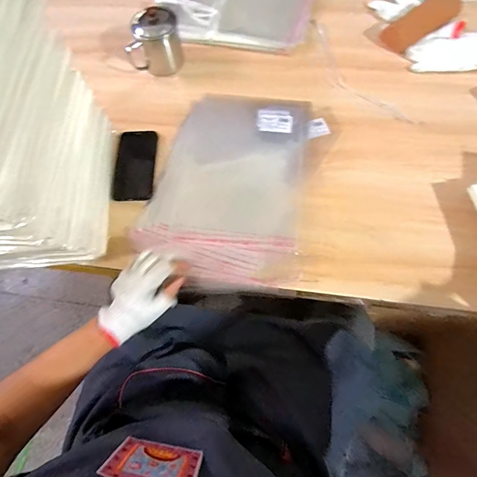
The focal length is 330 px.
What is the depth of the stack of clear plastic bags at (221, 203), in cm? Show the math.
Edge pixels: (218, 95), (218, 287)
Actual span across the view ~ 34.8 cm
Span in pixels = 287 - 95 = 192 px
Distance from the camera = focal length * actual span / span in pixels = 330 * 34.8 / 192 = 59.8 cm
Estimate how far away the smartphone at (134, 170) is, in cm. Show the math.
Edge pixels: (138, 131), (131, 201)
Actual span across the view ~ 13.4 cm
Span in pixels = sqrt((138 - 131)**2 + (201 - 131)**2) = 70 px
Distance from the camera = focal length * actual span / span in pixels = 330 * 13.4 / 70 = 63.2 cm
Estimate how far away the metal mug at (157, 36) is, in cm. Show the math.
Edge pixels: (154, 5), (154, 76)
Actual span across the view ~ 14.6 cm
Span in pixels = 76 - 5 = 71 px
Distance from the camera = focal length * actual span / span in pixels = 330 * 14.6 / 71 = 67.9 cm
